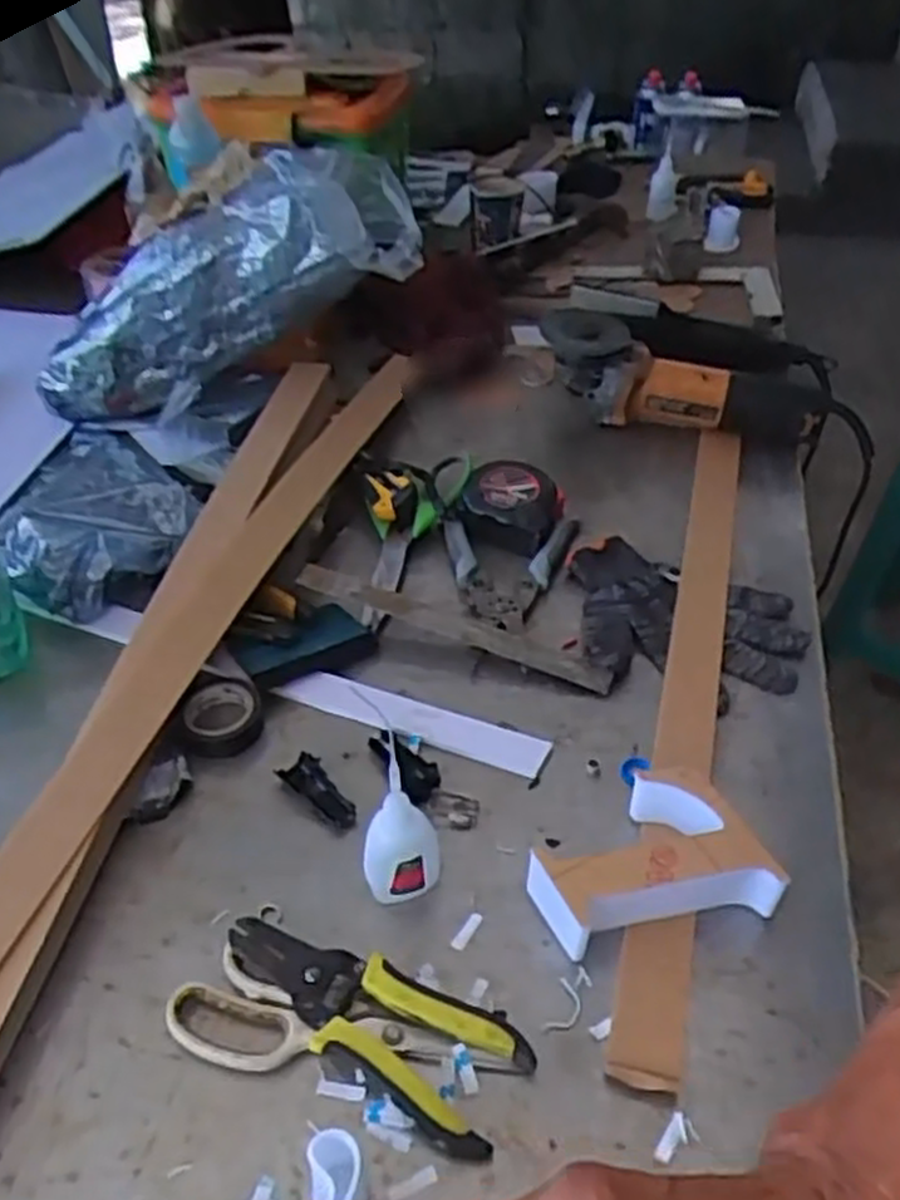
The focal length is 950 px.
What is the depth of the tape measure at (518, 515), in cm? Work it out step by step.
Opposite edges: (459, 504), (564, 504)
True span ≈ 9.1 cm
Span in the image = 564 − 459 = 105 px
Distance = focal length × true span / span in the image = 950 × 9.1 / 105 = 82.3 cm
